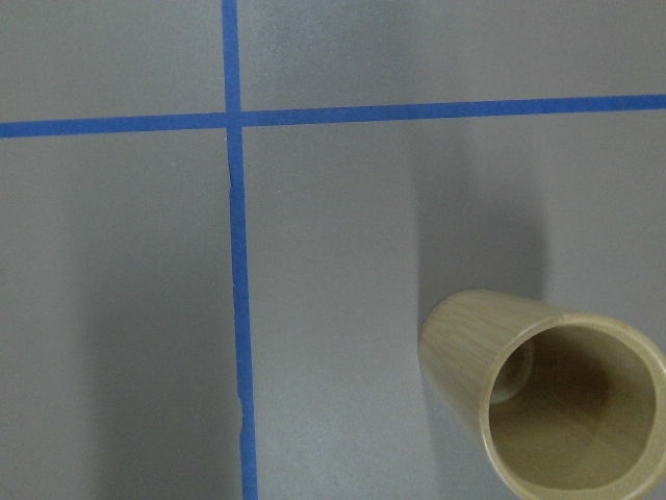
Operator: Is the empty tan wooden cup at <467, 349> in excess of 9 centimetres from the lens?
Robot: yes
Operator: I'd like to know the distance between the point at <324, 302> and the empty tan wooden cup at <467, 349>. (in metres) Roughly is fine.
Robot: 0.12 metres
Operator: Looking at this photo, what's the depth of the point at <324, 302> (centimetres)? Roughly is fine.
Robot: 32 centimetres
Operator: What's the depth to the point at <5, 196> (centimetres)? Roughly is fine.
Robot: 32 centimetres
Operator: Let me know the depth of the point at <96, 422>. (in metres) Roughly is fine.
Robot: 0.32 metres
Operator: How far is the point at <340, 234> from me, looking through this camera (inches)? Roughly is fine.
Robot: 13 inches
